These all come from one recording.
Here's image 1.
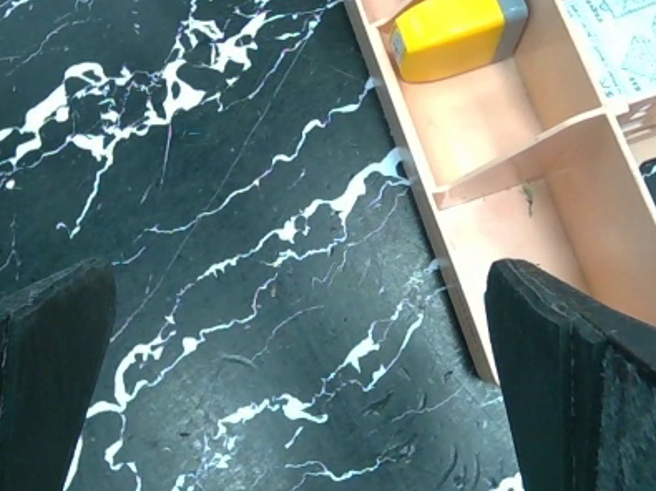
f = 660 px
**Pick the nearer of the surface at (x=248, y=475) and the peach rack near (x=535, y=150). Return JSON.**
{"result": "peach rack near (x=535, y=150)"}

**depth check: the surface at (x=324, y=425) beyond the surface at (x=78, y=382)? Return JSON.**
{"result": true}

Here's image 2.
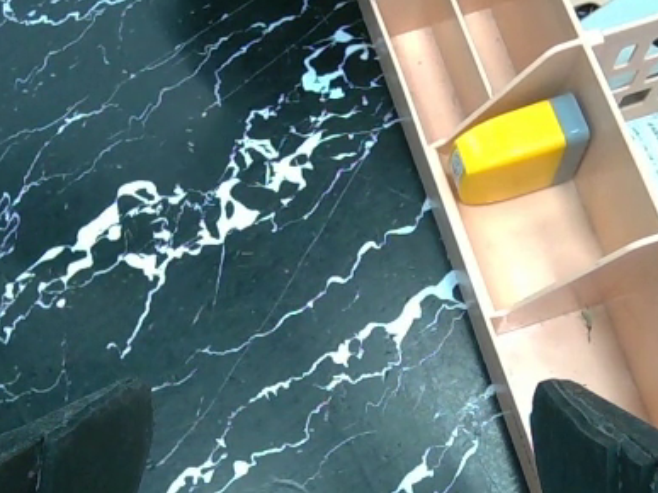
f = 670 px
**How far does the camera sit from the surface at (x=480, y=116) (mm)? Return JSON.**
{"result_mm": 276}

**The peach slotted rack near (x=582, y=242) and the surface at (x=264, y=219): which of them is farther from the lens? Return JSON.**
{"result": "surface at (x=264, y=219)"}

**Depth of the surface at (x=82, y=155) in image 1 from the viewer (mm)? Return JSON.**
{"result_mm": 325}

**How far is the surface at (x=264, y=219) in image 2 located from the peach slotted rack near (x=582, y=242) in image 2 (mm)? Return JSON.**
{"result_mm": 152}

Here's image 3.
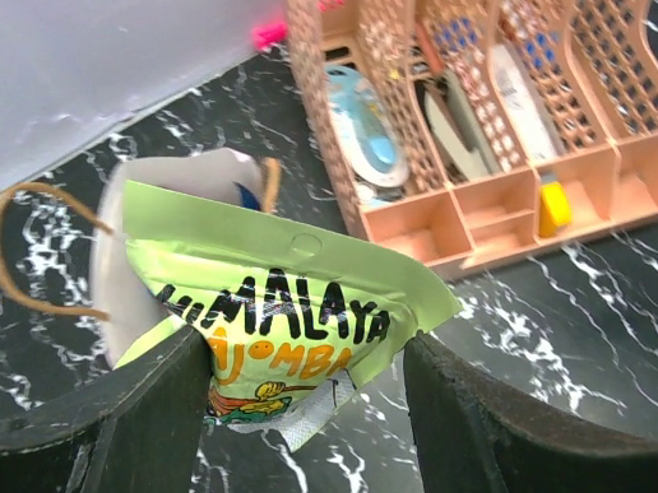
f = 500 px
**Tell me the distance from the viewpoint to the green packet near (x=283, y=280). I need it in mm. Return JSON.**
{"result_mm": 131}

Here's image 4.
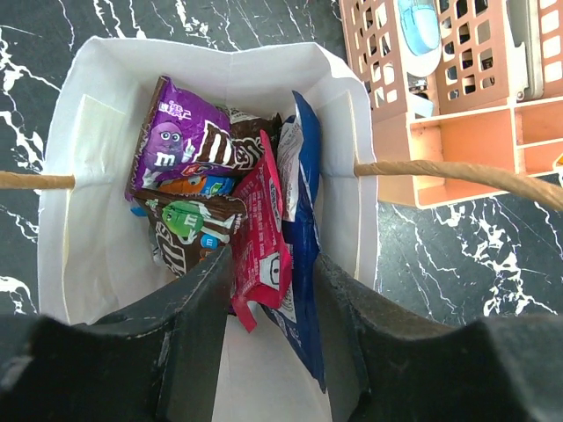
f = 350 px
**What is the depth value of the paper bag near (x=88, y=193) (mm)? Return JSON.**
{"result_mm": 133}

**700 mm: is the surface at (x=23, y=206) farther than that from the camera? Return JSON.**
{"result": false}

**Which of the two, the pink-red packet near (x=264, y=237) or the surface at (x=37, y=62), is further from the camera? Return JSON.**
{"result": "surface at (x=37, y=62)"}

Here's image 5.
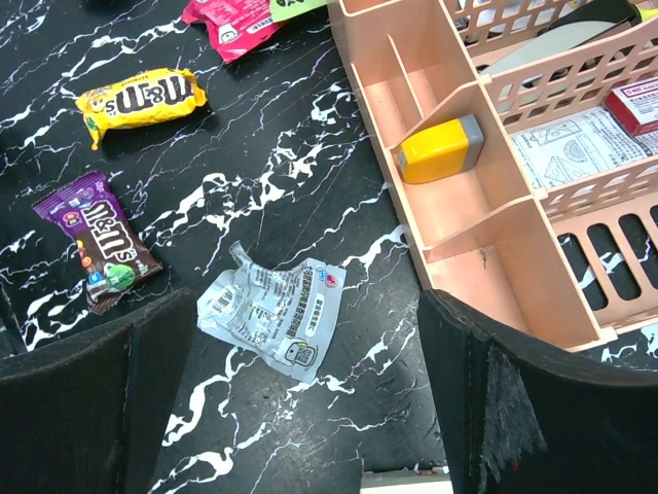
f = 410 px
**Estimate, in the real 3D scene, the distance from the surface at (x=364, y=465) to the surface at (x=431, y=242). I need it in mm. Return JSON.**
{"result_mm": 161}

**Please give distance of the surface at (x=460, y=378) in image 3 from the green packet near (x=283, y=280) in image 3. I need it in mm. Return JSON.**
{"result_mm": 53}

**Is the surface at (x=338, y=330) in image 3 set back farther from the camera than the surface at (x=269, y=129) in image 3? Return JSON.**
{"result": false}

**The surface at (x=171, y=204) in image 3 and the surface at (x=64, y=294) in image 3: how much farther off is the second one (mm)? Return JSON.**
{"result_mm": 381}

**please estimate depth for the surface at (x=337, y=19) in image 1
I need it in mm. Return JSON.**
{"result_mm": 327}

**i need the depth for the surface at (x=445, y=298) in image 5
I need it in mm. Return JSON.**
{"result_mm": 130}

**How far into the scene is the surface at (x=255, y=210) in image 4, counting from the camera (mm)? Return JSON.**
{"result_mm": 177}

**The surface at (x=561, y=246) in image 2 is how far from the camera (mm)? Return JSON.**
{"result_mm": 288}

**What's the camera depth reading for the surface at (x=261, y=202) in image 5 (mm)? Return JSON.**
{"result_mm": 340}

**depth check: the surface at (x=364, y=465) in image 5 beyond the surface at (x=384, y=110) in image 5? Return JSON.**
{"result": false}

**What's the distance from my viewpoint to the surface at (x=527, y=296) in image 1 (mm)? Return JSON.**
{"result_mm": 123}

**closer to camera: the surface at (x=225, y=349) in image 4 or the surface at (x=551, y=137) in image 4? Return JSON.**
{"result": "surface at (x=225, y=349) in image 4"}

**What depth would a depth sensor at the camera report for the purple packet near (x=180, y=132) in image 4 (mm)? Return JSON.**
{"result_mm": 162}

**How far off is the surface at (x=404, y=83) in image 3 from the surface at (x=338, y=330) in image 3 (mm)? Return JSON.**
{"result_mm": 406}

